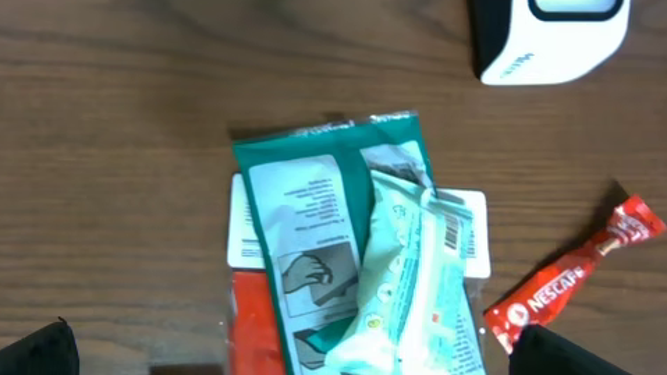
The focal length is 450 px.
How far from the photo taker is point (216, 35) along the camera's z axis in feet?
1.19

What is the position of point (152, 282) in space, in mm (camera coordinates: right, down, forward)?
(-128, 67, 310)

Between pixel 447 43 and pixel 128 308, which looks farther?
pixel 447 43

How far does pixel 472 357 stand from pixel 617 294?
155 mm

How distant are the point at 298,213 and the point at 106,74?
0.18 m

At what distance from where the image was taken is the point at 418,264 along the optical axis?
1.003 ft

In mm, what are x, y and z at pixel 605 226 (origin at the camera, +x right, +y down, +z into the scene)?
(227, 33, 399)

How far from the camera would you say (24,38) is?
0.32 m

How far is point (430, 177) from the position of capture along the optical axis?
1.197ft

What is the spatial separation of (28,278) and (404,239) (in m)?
0.26

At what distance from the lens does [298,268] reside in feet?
1.03

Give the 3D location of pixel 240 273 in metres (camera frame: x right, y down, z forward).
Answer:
(-0.068, 0.063, 0.323)

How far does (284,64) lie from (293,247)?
0.502 ft

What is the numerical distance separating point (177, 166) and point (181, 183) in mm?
13

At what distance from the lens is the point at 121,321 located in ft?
0.98

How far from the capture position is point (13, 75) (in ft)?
1.04

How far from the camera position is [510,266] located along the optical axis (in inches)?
14.91

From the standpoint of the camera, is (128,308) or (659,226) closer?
(128,308)

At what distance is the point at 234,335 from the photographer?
0.31 m

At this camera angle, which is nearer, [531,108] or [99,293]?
[99,293]

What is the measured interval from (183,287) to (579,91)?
0.39 m
